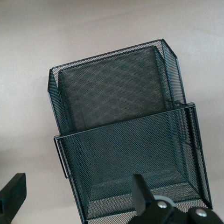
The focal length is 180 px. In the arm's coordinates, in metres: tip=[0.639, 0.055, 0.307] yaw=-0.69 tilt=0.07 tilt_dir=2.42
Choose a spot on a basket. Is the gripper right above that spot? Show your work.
Basket: pixel (129, 140)
Going straight down, the gripper lands at: (95, 122)
Offset right in the image ≈ 0.087 m
Offset up in the image ≈ -0.047 m
Image right, in the arm's axes = (cos(yaw), sin(yaw)) = (cos(-0.69), sin(-0.69)) = (0.771, -0.637)
Image up, in the arm's axes = (-sin(yaw), cos(yaw)) = (0.637, 0.771)
Move = offset right × image right + offset up × image up = 0.087 × (0.771, -0.637) + (-0.047) × (0.637, 0.771) = (0.037, -0.092) m
Target = tip + move = (0.639, 0.055) + (0.037, -0.092) = (0.676, -0.037) m
Length of the move = √(0.037² + (-0.092)²) = 0.099 m
Lined up (within 0.02 m)? 0.099 ≥ 0.02, so no
